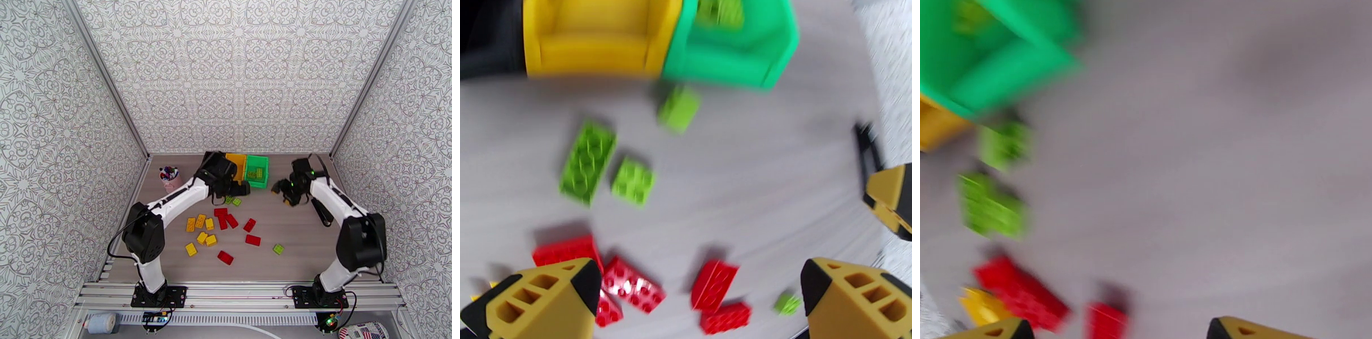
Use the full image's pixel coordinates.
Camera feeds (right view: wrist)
<question>How much does the wrist need to advance for the fingertips to be even with the green bin near <979, 36>?
(A) 78.4 cm
(B) 40.0 cm
(C) 20.4 cm</question>
<answer>(C) 20.4 cm</answer>
<question>Operator question: how far should I jog the arm left/right and up/down to center on the green bin near <979, 36>?
(A) 13.0 cm right and 9.5 cm down
(B) 13.0 cm left and 9.5 cm up
(C) 13.0 cm right and 9.5 cm up
(D) 13.0 cm left and 9.5 cm down</question>
<answer>(B) 13.0 cm left and 9.5 cm up</answer>
